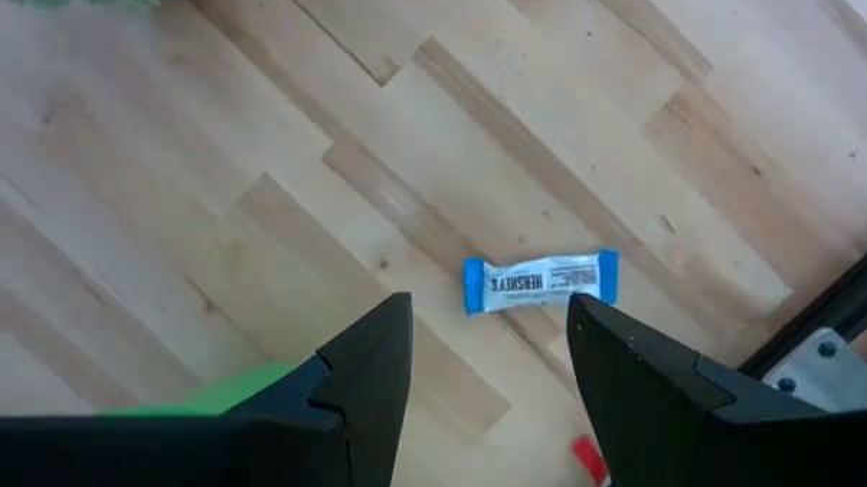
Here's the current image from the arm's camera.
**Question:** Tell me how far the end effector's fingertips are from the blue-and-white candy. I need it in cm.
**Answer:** 17.6 centimetres

